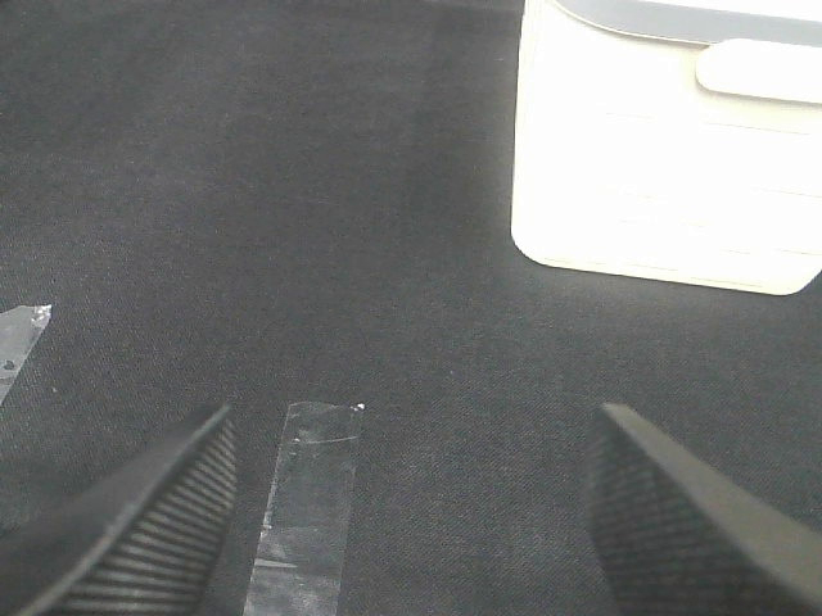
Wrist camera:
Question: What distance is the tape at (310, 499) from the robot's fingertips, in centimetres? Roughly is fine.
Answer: Roughly 26 centimetres.

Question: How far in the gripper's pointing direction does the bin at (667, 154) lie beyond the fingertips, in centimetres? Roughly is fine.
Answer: 26 centimetres from the fingertips.

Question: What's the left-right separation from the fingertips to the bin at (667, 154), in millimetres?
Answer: Close to 147 millimetres right.

